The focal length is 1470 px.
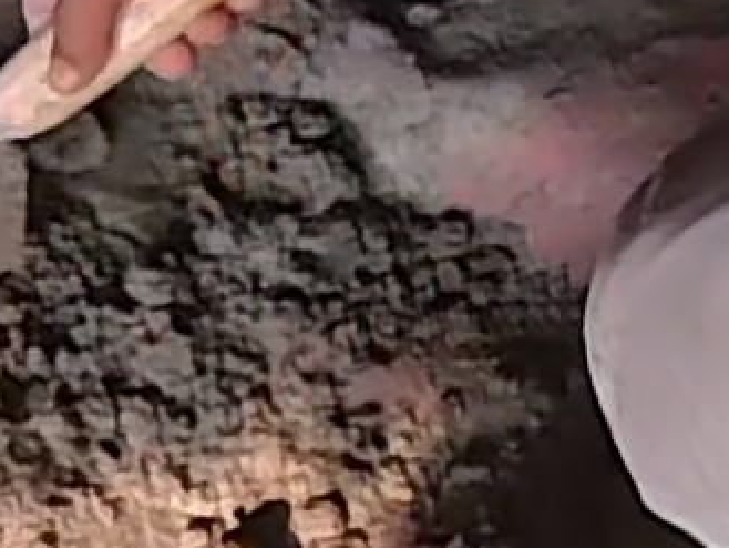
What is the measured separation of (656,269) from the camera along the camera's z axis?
39.8 centimetres

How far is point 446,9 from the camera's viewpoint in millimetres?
781

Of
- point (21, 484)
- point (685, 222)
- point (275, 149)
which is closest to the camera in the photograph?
point (685, 222)

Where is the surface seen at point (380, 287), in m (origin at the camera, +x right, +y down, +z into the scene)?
(0.008, 0.007, 0.740)

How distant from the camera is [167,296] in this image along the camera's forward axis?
0.695 meters

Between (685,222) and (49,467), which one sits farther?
(49,467)

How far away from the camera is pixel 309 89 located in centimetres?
75.8

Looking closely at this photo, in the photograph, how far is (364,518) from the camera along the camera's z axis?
705mm

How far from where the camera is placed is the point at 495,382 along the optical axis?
2.420ft

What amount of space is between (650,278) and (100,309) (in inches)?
14.05

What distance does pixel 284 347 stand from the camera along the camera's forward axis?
0.712 metres

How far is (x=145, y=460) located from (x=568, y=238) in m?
0.247

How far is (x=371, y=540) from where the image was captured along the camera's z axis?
69.8 cm

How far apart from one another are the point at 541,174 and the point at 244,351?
7.16 inches

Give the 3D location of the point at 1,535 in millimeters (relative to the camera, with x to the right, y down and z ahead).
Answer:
(-162, 116, 654)

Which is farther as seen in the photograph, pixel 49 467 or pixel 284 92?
pixel 284 92

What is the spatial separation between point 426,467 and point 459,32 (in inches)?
9.00

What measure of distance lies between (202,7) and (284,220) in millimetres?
183

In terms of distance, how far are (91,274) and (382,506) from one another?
0.180 m

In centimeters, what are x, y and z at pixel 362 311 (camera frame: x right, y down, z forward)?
(-0.1, 1.9, 73.1)

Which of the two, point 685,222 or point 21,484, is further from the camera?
point 21,484

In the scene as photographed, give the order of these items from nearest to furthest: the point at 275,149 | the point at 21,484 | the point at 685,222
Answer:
1. the point at 685,222
2. the point at 21,484
3. the point at 275,149

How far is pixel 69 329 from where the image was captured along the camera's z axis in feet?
2.268
